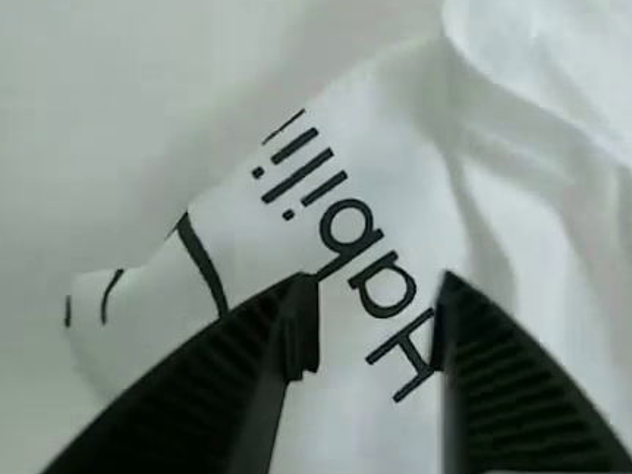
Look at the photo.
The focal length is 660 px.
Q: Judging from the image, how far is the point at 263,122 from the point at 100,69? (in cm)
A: 4.7
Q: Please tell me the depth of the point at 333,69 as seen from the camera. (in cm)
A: 17.8
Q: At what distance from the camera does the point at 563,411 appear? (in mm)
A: 90
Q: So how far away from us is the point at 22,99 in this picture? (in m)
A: 0.188
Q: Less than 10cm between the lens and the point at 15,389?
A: No
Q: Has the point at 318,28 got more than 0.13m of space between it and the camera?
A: Yes
